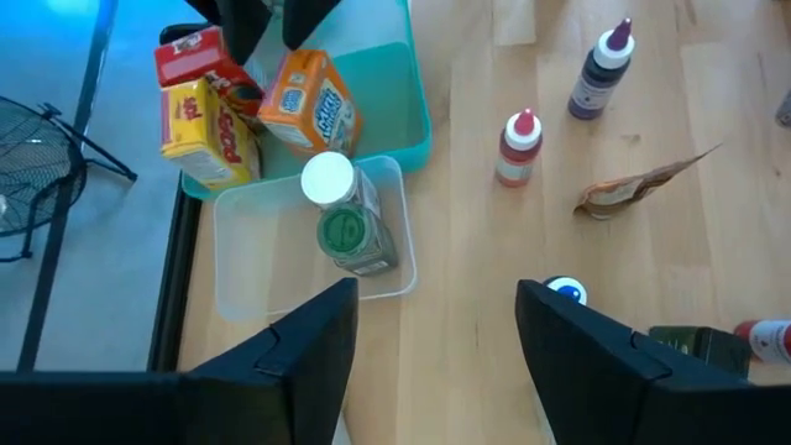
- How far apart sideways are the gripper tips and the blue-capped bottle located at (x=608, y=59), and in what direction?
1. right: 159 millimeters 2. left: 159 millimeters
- 1. right: 159 millimeters
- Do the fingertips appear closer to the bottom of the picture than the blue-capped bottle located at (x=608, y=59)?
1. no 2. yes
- 2. yes
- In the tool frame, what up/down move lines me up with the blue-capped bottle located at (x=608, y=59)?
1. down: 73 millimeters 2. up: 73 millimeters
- 2. up: 73 millimeters
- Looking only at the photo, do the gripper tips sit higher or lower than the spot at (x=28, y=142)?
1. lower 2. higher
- 1. lower
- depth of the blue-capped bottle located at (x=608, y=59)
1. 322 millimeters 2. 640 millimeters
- 1. 322 millimeters
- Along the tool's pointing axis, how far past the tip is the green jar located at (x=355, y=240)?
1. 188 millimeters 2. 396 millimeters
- 1. 188 millimeters
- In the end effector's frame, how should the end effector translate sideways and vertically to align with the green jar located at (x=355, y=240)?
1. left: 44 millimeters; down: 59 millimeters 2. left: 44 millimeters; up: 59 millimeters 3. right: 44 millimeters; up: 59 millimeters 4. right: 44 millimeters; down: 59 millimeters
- 1. left: 44 millimeters; down: 59 millimeters
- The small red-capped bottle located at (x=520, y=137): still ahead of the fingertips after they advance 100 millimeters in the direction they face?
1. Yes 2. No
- 1. Yes
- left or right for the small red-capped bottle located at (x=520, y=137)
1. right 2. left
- 1. right
